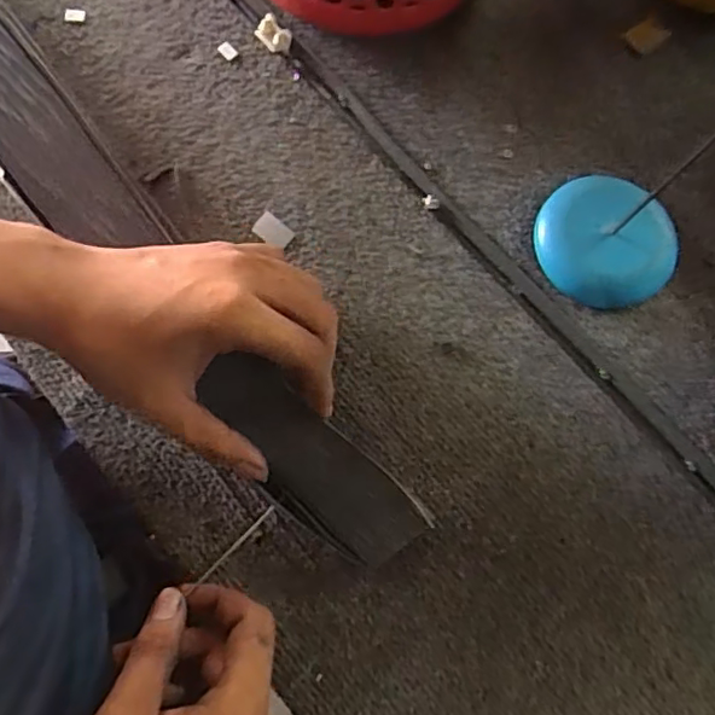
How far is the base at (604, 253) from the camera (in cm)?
42.0
